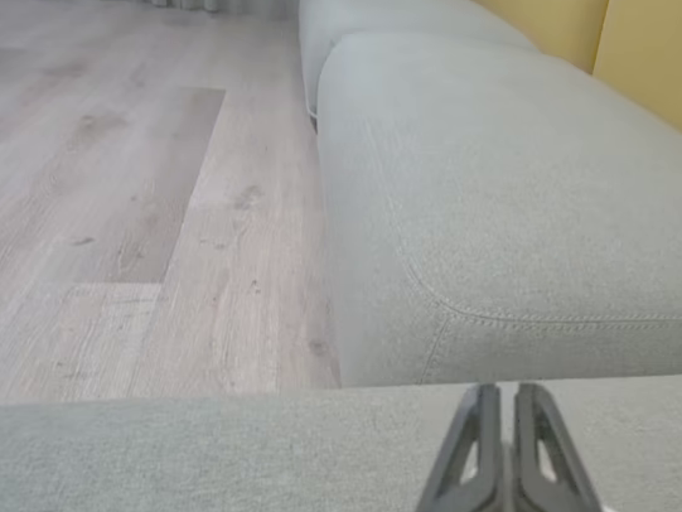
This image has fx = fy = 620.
Which one is less deep in the scene, pixel <184, 78> or pixel <472, 298>? Answer: Pixel <472, 298>
For pixel <180, 139> and pixel <22, 54>, whose distance to the camera is larger? Answer: Pixel <22, 54>
distance from camera to pixel <410, 42>? Answer: Approximately 1.23 m
Figure out whether pixel <90, 426> or pixel <39, 145> is nearer the camera. Answer: Pixel <90, 426>
